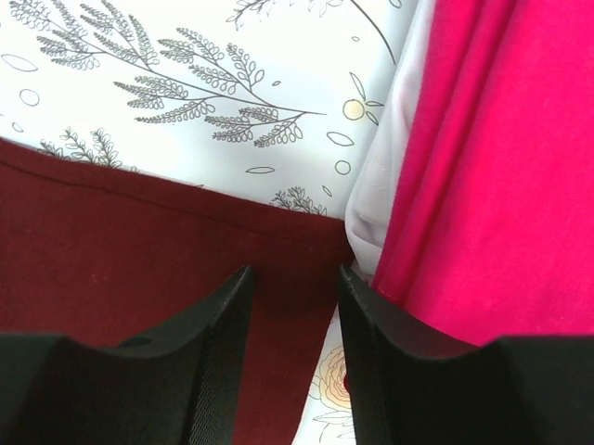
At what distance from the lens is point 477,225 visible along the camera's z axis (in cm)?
9.9

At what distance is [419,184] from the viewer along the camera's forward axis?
0.354 feet

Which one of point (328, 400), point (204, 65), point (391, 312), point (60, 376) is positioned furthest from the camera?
point (328, 400)

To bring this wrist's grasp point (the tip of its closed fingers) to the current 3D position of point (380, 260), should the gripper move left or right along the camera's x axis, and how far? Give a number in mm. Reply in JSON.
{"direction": "right", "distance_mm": 29}

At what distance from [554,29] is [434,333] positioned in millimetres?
79

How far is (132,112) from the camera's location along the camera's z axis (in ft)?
0.436

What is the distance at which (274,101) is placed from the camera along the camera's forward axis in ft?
0.454

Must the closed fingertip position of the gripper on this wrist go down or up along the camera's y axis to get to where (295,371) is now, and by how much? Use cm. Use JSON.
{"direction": "down", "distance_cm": 4.8}

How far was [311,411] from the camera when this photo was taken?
0.176m

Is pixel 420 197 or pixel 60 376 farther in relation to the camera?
pixel 420 197

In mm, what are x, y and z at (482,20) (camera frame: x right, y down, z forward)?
(49, -54, 95)

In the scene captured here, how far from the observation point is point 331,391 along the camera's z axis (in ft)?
0.573

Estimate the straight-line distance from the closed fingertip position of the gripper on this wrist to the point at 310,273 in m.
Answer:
0.008

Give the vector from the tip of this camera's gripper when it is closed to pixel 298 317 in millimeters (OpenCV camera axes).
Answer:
(2, 21, 11)

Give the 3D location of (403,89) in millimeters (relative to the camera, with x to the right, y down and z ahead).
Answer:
(35, -46, 121)

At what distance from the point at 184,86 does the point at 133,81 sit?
0.059ft

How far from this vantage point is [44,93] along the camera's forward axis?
0.128 m

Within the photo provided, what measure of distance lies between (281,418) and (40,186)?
144 millimetres

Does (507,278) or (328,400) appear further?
(328,400)

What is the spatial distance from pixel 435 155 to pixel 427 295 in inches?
1.56

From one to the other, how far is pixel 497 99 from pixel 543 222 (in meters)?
0.038

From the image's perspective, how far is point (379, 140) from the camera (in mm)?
135

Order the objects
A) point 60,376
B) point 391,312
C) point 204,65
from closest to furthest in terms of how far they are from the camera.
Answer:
point 60,376
point 391,312
point 204,65

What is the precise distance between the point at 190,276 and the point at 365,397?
87 millimetres

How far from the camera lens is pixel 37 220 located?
0.452 feet

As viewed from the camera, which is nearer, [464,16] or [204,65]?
[464,16]

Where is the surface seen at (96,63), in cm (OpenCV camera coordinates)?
(-7.1, -5.8, 12.8)
